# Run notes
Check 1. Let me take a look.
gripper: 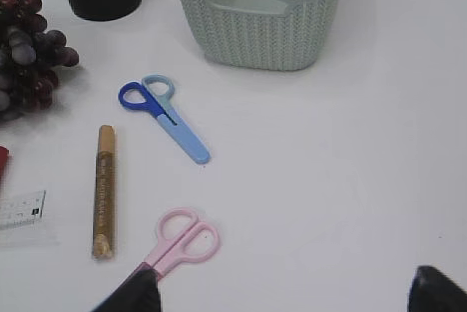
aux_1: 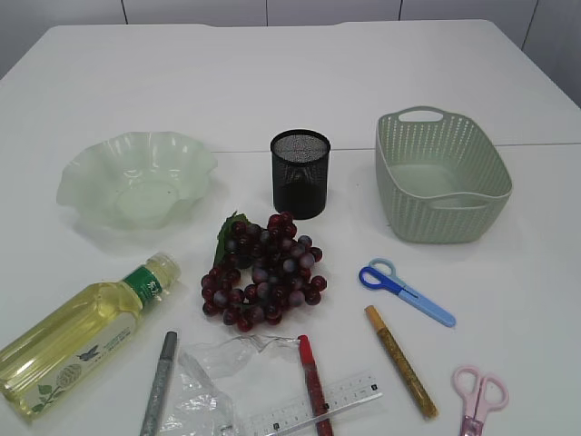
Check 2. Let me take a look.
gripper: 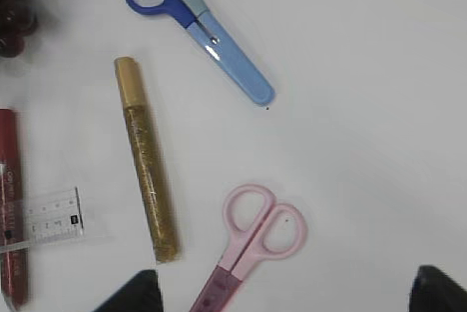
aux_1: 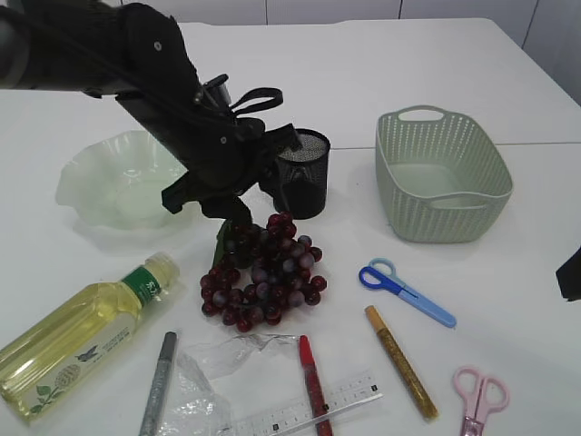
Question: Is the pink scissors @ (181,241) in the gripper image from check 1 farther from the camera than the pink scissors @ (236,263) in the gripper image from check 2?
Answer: Yep.

